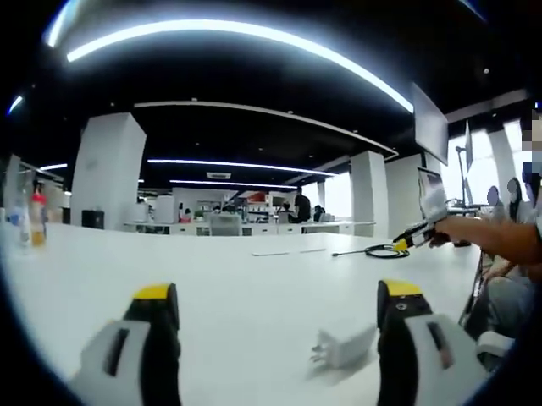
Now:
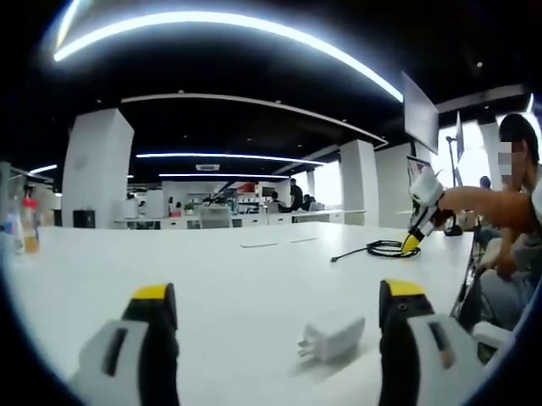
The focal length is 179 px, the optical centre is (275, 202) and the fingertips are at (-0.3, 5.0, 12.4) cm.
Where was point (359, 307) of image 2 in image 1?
[369, 316]
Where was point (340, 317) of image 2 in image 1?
[350, 325]
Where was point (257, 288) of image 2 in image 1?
[266, 295]
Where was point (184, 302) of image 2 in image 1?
[189, 305]
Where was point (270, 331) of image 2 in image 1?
[280, 338]
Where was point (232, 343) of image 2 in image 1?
[240, 348]
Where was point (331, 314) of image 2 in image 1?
[342, 321]
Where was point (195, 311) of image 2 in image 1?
[200, 315]
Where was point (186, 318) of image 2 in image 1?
[190, 321]
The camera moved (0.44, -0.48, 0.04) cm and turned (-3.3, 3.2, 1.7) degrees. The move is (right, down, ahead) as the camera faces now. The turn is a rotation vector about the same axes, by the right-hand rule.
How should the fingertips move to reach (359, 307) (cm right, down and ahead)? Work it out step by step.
Same point in image 1: (369, 316)
Lens distortion: too large to triangulate
Estimated depth ≈ 18.6 cm
Right of the camera ≈ 11.1 cm
Down from the camera ≈ 13.7 cm
Offset = (right, down, depth) - fingertips = (11.1, 13.7, 18.6) - (-0.3, 5.0, 12.4) = (11.4, 8.7, 6.2) cm
If I closed now, would that point be between the fingertips? no
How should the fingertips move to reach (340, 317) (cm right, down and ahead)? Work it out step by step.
Same point in image 1: (350, 325)
Lens distortion: too large to triangulate
Estimated depth ≈ 12.3 cm
Right of the camera ≈ 5.6 cm
Down from the camera ≈ 9.8 cm
Offset = (right, down, depth) - fingertips = (5.6, 9.8, 12.3) - (-0.3, 5.0, 12.4) = (5.9, 4.8, -0.1) cm
If I closed now, would that point be between the fingertips? no
